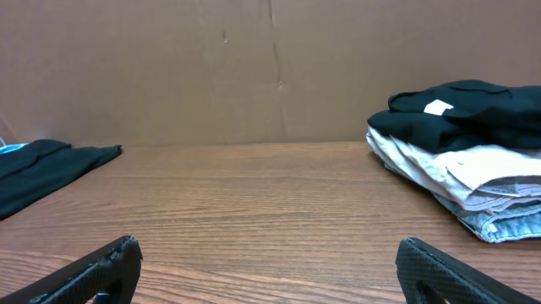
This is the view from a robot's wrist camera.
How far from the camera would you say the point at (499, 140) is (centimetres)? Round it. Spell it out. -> thirty-two centimetres
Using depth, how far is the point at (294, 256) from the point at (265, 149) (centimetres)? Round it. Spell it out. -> thirty-two centimetres
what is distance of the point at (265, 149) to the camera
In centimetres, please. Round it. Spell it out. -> sixty-three centimetres
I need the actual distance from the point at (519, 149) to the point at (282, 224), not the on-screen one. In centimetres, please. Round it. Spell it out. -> thirty centimetres
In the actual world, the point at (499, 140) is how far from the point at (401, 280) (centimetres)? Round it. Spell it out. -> thirty-three centimetres
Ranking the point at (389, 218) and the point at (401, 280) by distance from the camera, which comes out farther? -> the point at (389, 218)
